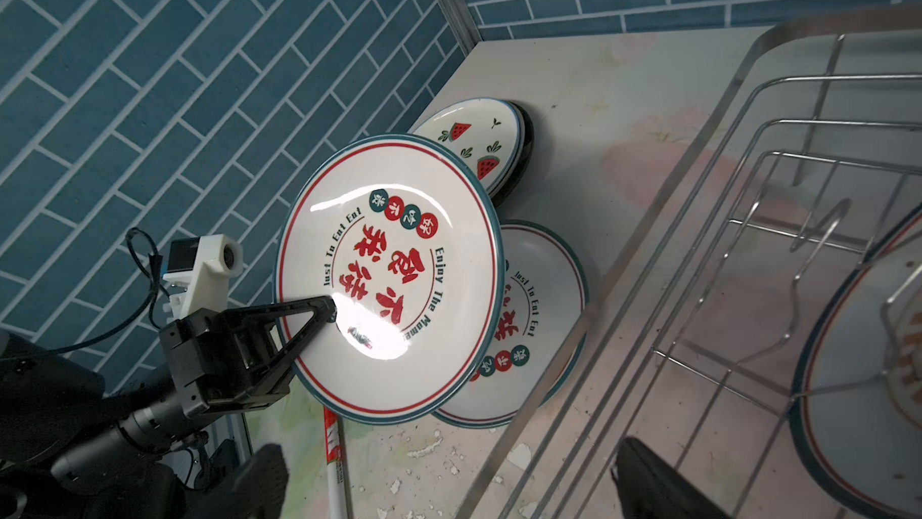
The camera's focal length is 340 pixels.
Suppose two grippers wait at opposite side edges of the image. Which one, right or left, has the longer reach to the dish rack at column 795, row 178? Answer in JSON.
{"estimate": "left"}

To grab the red marker at column 333, row 443, should the gripper head left or right in the camera's view? Answer in JSON.
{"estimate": "left"}

Seen from the wrist camera, if the gripper carried a box over to the red marker at column 333, row 443, which way would the gripper move, left or right? Answer in JSON.
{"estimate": "left"}

